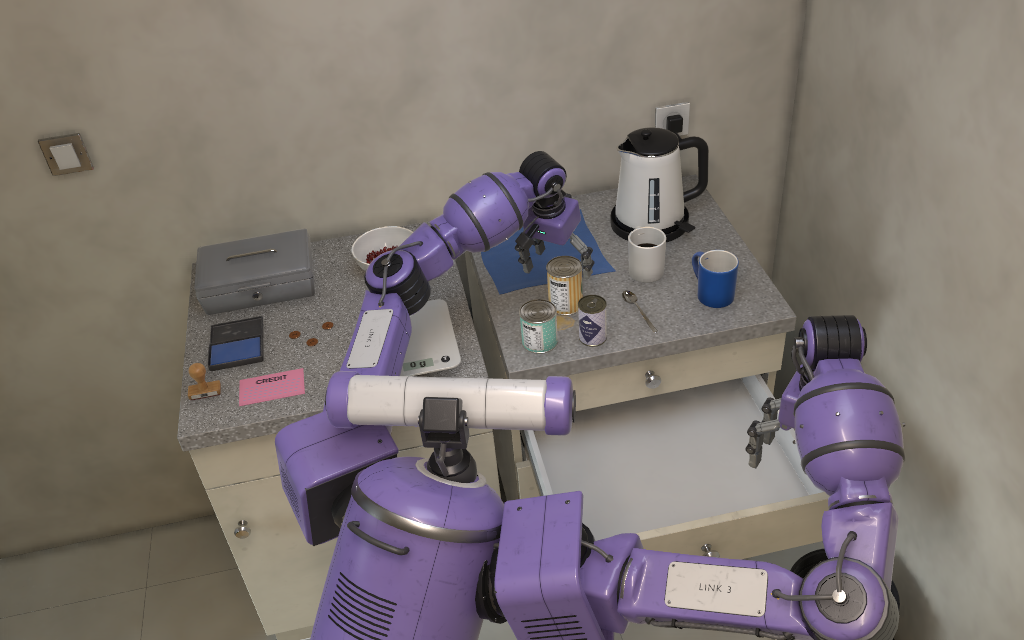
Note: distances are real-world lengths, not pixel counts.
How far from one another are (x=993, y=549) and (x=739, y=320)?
0.65 metres

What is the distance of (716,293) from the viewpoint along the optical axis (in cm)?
194.9

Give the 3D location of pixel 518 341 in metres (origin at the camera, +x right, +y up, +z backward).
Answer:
(0.013, -0.044, -1.943)

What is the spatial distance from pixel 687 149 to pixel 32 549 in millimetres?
2118

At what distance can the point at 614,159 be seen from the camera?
2310 millimetres

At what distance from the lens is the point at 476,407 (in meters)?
1.26

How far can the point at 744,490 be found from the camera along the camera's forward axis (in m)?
1.96

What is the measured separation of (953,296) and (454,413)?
42.63 inches

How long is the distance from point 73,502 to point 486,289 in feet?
4.59

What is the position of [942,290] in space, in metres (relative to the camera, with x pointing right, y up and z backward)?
(0.828, 0.057, -1.838)

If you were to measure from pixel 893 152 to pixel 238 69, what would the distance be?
4.418ft

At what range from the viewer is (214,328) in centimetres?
204.1

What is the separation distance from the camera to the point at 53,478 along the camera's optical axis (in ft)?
8.42

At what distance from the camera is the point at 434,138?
217.5 cm

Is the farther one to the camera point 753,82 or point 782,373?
point 782,373

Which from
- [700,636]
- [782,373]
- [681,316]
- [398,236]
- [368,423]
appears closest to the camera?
[368,423]

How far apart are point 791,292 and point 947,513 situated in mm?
755

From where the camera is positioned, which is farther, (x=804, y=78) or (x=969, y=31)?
(x=804, y=78)

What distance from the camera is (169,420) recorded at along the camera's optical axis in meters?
2.53

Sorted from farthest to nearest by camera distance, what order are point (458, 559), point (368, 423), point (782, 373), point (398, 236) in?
point (782, 373), point (398, 236), point (368, 423), point (458, 559)

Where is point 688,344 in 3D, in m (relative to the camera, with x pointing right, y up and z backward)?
(0.356, -0.049, -1.927)

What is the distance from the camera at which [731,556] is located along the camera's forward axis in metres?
1.86

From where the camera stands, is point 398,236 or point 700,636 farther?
point 700,636
